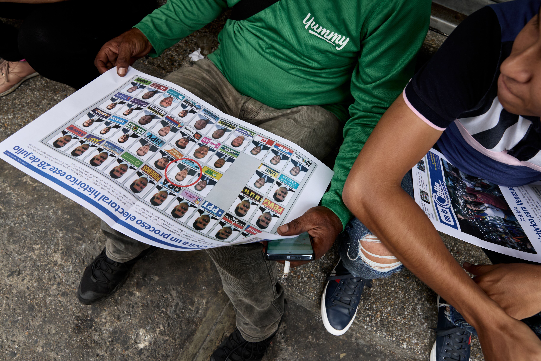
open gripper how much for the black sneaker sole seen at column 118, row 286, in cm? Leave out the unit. 10.4
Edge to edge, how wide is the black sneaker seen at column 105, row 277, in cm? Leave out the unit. 9.8
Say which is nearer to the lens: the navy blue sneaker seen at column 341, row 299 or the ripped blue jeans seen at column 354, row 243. ripped blue jeans
